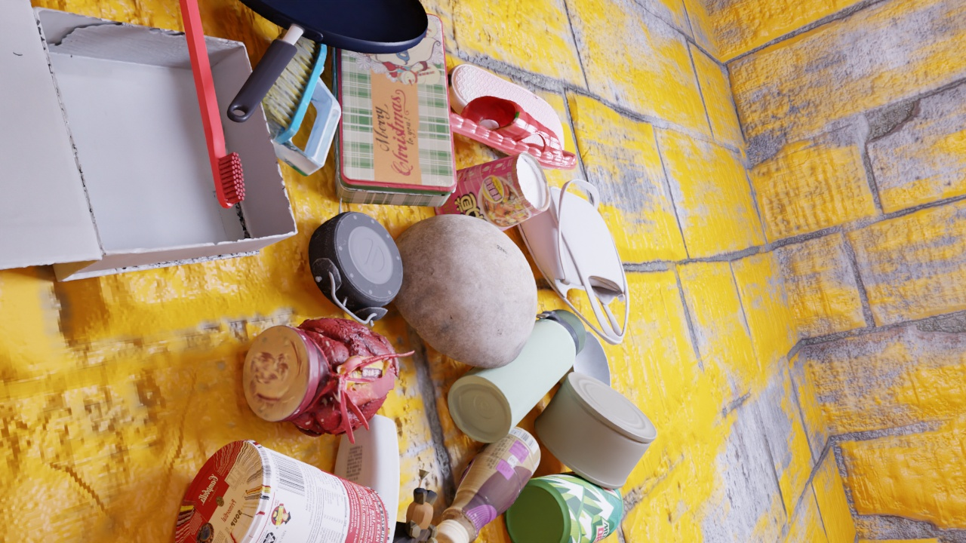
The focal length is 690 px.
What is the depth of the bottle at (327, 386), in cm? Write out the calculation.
Edges: (247, 353), (413, 353)
Actual size across the view ≈ 12.9 cm
Size in the image = 413 - 247 = 166 px
Distance from the camera = focal length × actual size / size in the image = 690 × 12.9 / 166 = 53.6 cm
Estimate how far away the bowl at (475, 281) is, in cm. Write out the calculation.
Edges: (468, 215), (468, 365)
Actual size across the view ≈ 15.4 cm
Size in the image = 365 - 215 = 150 px
Distance from the camera = focal length × actual size / size in the image = 690 × 15.4 / 150 = 70.8 cm
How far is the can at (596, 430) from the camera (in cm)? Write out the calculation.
Edges: (550, 400), (638, 462)
Actual size across the view ≈ 12.8 cm
Size in the image = √((638 - 550)² + (462 - 400)²) = 108 px
Distance from the camera = focal length × actual size / size in the image = 690 × 12.8 / 108 = 81.8 cm
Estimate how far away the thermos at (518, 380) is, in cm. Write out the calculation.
Edges: (459, 429), (574, 314)
Actual size across the view ≈ 18.7 cm
Size in the image = √((574 - 459)² + (429 - 314)²) = 163 px
Distance from the camera = focal length × actual size / size in the image = 690 × 18.7 / 163 = 79.2 cm
